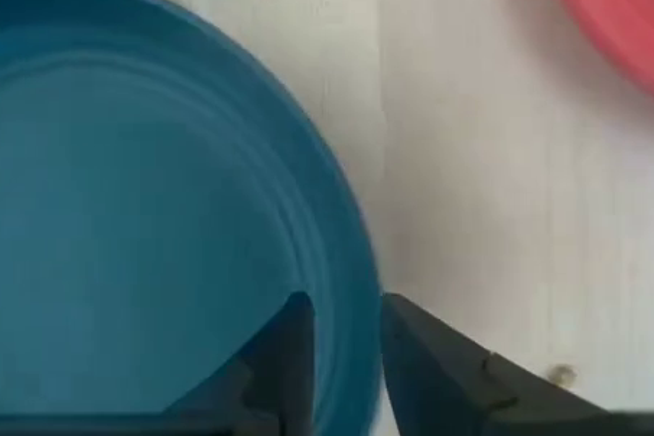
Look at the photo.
Input: how far to the dark blue round plate near column 57, row 231 from the fingertips
Use cm.
Output: Around 10.2cm
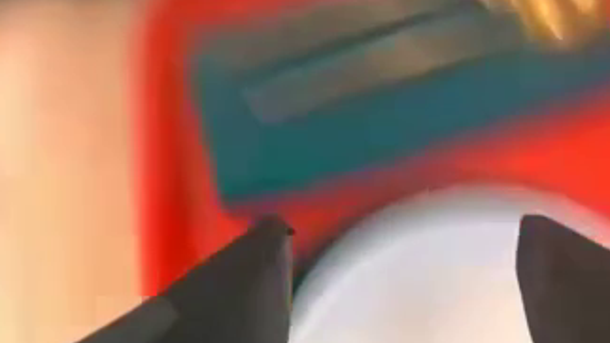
Input: how far to the bowl near column 416, row 342 from the fingertips
Use cm.
Output: Around 15.8cm
